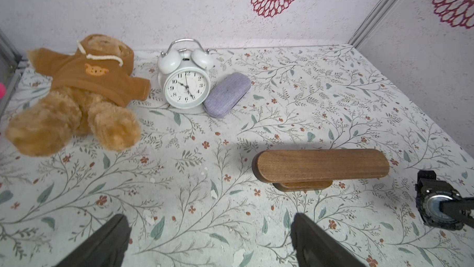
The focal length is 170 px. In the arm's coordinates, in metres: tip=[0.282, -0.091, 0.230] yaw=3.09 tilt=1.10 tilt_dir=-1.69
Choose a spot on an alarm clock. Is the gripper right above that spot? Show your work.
Alarm clock: at (183, 65)
Where the gripper would land: (196, 247)
Gap right in the image ~ -0.044 m
Gap up in the image ~ 0.260 m
Image right, in the arm's axes = (cos(yaw), sin(yaw)) = (cos(3.09), sin(3.09)) = (-0.999, 0.052)
Image up, in the arm's axes = (-sin(yaw), cos(yaw)) = (-0.052, -0.999)
Move = gap right * image right + gap up * image up = -0.044 * (-0.999, 0.052) + 0.260 * (-0.052, -0.999) = (0.030, -0.262) m
Goal = tip + move = (0.282, -0.091) + (0.030, -0.262) = (0.312, -0.353) m
Distance to move = sqrt(0.030**2 + (-0.262)**2) = 0.264 m
Lined up (within 0.02 m)? 0.264 >= 0.02, so no
